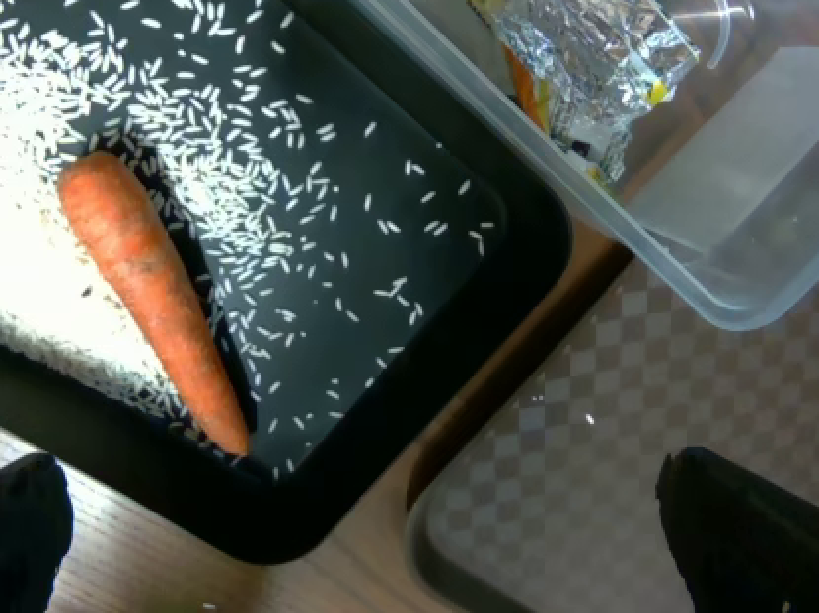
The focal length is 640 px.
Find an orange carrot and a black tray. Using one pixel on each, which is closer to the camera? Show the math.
Orange carrot: at (107, 207), depth ≈ 21.8 cm
Black tray: at (265, 521), depth ≈ 28.1 cm
Compare the depths: 21.8 < 28.1
Answer: orange carrot
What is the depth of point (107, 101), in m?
0.233
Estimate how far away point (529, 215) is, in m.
0.265
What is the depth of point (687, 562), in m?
0.086
